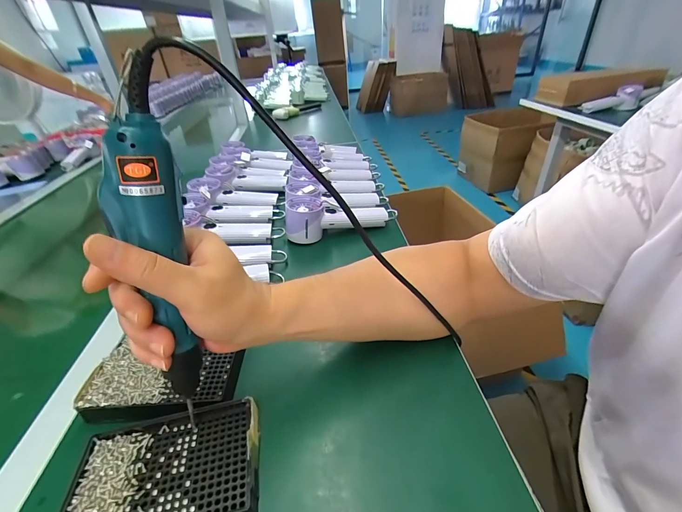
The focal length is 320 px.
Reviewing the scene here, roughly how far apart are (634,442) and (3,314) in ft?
5.798

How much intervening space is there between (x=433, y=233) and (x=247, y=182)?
123.5cm

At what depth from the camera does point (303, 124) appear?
1532 mm

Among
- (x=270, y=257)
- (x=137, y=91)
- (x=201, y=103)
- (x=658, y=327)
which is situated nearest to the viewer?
(x=137, y=91)

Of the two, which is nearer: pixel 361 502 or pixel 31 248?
pixel 361 502

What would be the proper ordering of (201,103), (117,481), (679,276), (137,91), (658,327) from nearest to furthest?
(137,91) < (679,276) < (658,327) < (117,481) < (201,103)

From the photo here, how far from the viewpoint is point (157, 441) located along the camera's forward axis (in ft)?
0.910

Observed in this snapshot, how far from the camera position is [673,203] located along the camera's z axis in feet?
0.638

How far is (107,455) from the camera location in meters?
0.266

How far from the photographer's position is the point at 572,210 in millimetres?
250

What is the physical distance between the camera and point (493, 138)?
228.6 centimetres

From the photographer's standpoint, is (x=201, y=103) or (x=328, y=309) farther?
(x=201, y=103)

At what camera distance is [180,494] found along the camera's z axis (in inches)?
9.59

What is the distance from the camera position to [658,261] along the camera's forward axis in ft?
0.698

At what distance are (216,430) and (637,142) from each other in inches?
15.35

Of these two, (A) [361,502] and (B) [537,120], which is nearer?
(A) [361,502]

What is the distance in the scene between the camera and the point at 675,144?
0.191 m

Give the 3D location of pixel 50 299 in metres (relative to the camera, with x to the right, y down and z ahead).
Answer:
(-1.149, 0.172, 1.275)

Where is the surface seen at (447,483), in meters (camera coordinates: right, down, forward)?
(0.083, 0.176, 0.249)

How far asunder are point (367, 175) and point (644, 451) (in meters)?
0.613

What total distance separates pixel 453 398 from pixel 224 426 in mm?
213

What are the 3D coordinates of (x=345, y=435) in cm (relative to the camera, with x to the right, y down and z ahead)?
(0.4, 15.9, 28.5)

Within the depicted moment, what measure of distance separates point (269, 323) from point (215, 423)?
0.116m
